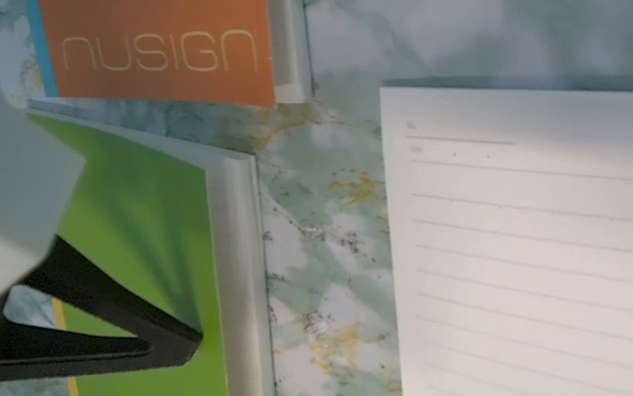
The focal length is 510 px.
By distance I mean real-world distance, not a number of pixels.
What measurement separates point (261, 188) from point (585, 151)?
120 mm

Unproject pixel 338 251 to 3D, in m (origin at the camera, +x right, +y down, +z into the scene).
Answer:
(0.009, 0.017, 0.188)

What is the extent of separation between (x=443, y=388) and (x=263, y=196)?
0.299 ft

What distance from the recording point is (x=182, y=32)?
0.198 meters

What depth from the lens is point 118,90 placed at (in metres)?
0.230

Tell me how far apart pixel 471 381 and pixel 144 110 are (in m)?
0.162

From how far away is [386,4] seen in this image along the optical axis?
0.492 ft

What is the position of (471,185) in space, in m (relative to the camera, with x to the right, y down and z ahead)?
(0.046, -0.003, 0.145)

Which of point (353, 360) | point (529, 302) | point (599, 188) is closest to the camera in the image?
point (599, 188)

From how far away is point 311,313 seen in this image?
203 millimetres

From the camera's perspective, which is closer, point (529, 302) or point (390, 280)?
point (529, 302)

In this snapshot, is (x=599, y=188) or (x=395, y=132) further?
(x=395, y=132)

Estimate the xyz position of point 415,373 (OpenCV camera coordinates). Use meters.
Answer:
(0.035, 0.056, 0.175)

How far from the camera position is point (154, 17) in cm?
20.5

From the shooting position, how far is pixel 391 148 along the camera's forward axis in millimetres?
159

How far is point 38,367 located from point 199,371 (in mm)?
57

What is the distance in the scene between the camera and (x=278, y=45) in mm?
169

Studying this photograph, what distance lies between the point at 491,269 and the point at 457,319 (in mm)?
21

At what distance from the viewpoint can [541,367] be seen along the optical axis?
14.6 centimetres

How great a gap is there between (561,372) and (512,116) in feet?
0.239

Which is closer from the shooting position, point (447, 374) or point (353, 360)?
point (447, 374)

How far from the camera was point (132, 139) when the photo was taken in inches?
9.51

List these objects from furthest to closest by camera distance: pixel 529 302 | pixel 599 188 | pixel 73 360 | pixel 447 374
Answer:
1. pixel 73 360
2. pixel 447 374
3. pixel 529 302
4. pixel 599 188
